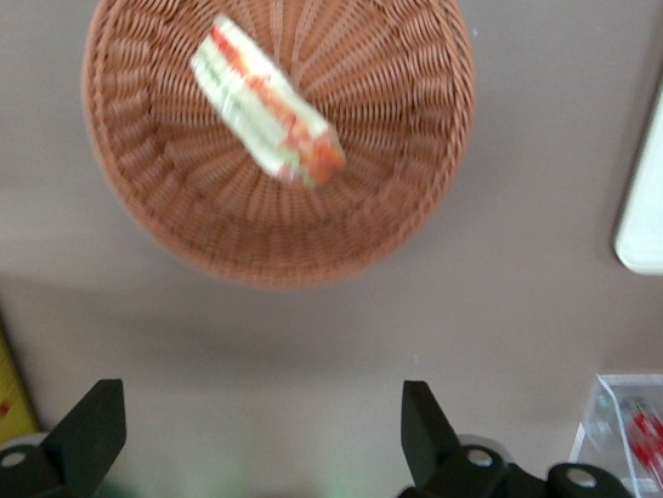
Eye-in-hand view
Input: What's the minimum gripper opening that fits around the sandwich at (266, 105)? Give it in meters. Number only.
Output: 0.050
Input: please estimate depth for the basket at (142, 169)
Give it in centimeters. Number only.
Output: 39.5
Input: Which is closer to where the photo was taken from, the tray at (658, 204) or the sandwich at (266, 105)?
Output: sandwich
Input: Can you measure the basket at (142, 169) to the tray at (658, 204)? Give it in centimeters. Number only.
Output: 46.3
